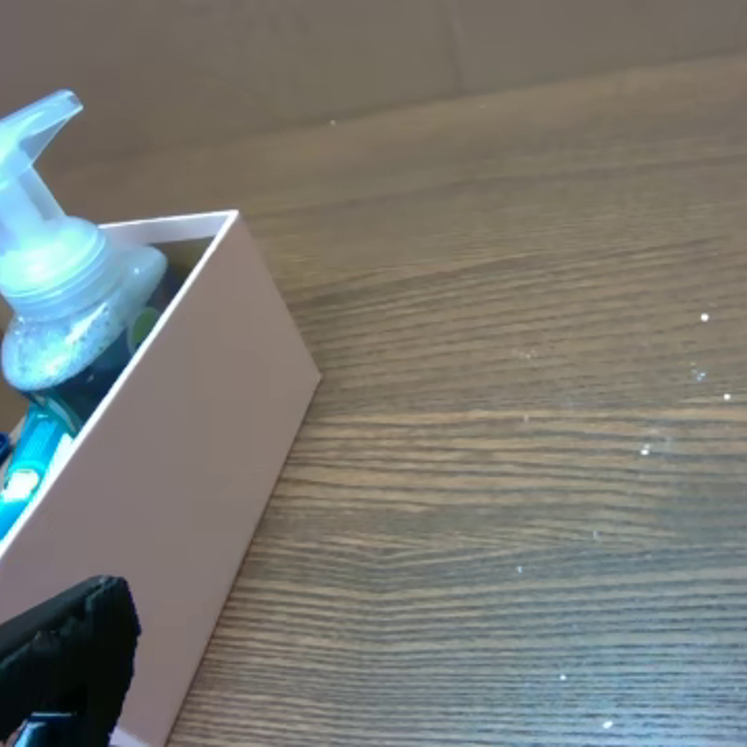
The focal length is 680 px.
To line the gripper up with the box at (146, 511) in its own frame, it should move 102mm to the left and 67mm down.
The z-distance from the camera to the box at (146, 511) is 228mm.
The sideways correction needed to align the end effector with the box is 102mm to the left.
